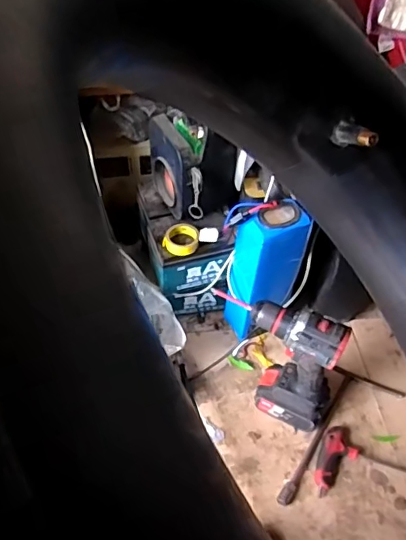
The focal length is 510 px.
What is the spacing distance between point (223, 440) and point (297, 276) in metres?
0.31

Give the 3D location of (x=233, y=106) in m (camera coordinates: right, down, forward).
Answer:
(0.016, -0.093, 0.314)

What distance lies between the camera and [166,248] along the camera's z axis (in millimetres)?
856

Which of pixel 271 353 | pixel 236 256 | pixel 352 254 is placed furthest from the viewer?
pixel 271 353

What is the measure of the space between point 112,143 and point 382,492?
75.7 cm

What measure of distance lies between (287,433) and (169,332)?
0.27 metres

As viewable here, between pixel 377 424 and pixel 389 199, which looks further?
pixel 377 424

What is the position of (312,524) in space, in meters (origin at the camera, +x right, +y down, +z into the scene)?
(0.174, 0.401, 0.772)

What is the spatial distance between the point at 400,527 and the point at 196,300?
51.3cm

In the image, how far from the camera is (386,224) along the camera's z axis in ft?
1.19

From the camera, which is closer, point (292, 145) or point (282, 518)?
point (292, 145)

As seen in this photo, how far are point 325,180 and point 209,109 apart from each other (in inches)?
3.97

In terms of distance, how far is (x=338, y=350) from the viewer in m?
0.71

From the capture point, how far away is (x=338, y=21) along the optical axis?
330 millimetres

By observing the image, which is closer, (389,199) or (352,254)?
(389,199)

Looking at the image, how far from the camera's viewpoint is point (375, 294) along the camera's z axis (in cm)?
40.1

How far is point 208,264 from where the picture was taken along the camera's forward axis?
2.968ft

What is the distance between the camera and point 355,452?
0.83 meters

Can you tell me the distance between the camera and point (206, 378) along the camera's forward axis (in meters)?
0.93

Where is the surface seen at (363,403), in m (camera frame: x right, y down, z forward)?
(0.284, 0.241, 0.911)

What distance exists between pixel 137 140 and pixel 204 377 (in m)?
0.45

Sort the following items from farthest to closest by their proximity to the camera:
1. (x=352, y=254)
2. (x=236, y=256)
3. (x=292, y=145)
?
(x=236, y=256), (x=352, y=254), (x=292, y=145)

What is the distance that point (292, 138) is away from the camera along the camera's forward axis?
1.134 feet
